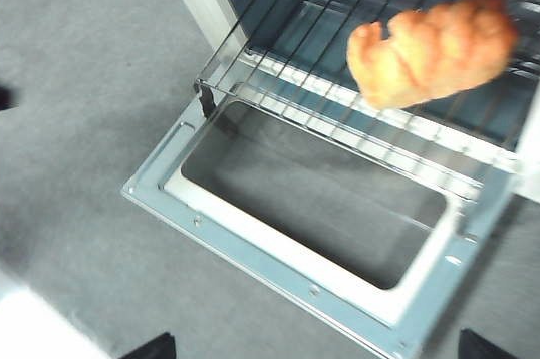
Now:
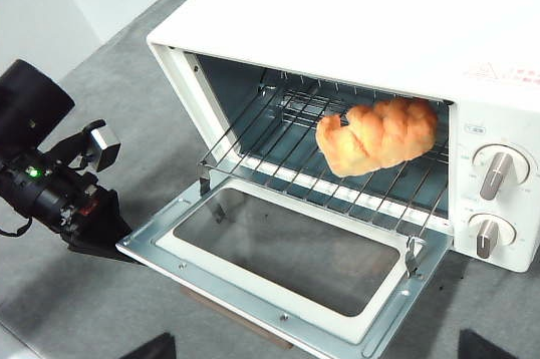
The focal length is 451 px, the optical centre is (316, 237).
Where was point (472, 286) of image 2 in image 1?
[530, 234]
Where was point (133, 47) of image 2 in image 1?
out of view
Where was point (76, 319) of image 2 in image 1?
[67, 251]
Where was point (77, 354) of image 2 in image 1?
[72, 293]
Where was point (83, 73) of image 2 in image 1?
out of view
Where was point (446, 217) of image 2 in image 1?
[514, 153]
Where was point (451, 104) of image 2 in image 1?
out of view
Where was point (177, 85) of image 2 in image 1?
out of view
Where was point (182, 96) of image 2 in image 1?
out of view
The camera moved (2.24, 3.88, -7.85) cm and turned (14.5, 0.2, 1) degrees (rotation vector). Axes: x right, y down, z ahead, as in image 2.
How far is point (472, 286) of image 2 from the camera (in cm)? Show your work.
Match in image 1: (530, 234)
Lens distortion: small
Corrected for the turn = (530, 234) rotated by (-14.5, -0.2, -1) degrees = (535, 346)
Shift in x = 535 - 472 = 63 px
Pixels from centre = 535 - 316 = 219 px
Depth = (focal length · move right - pixels from centre · move ahead) / shift = (451 · 2.24 - 219 · (-7.85)) / 63 = (1010.24 - (-1719.15)) / 63 = 2729.39 / 63 = 43.3 cm
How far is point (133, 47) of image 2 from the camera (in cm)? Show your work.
Match in image 1: out of view, so can't triangulate
Depth ≈ 85.0 cm
